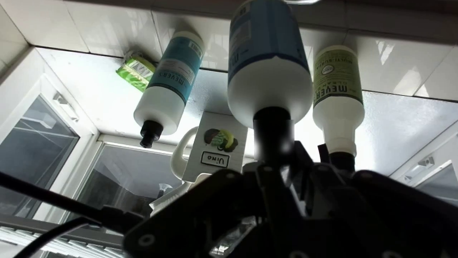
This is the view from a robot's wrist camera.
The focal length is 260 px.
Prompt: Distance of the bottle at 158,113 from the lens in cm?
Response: 34.8 centimeters

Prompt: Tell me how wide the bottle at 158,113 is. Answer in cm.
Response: 5.8 centimeters

